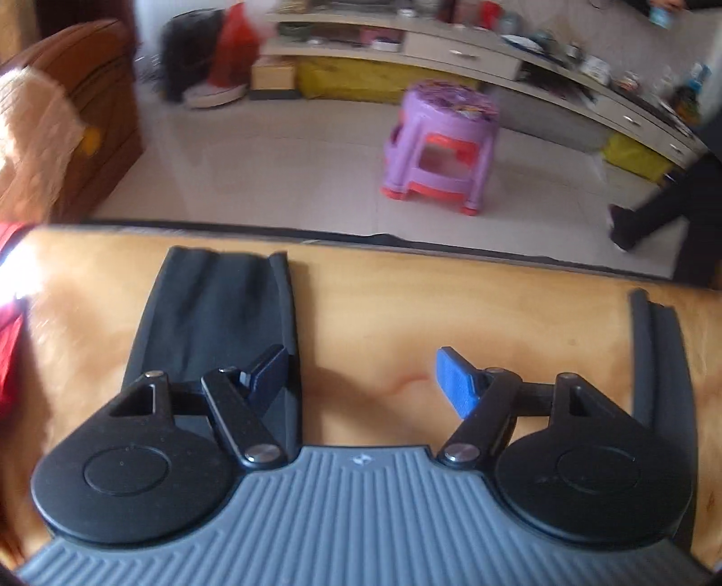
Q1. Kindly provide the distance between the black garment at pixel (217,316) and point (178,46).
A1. Just about 150.7 centimetres.

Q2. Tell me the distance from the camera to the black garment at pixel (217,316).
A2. Estimated at 16.3 centimetres.

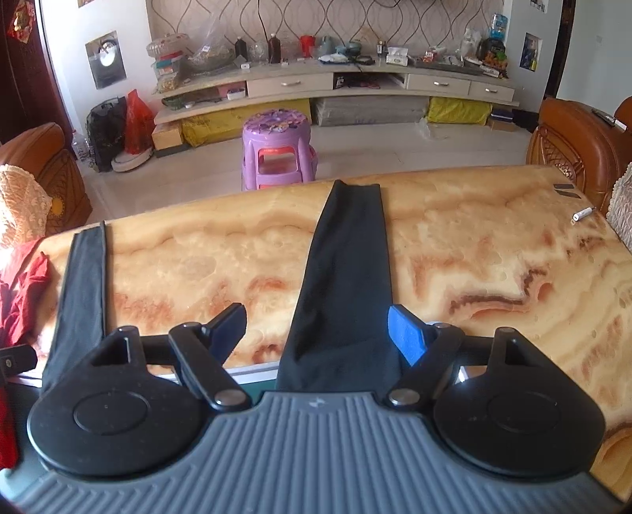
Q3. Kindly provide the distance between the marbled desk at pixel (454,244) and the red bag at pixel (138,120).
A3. Just about 176.0 centimetres.

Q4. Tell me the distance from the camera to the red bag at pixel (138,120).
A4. Estimated at 139.3 centimetres.

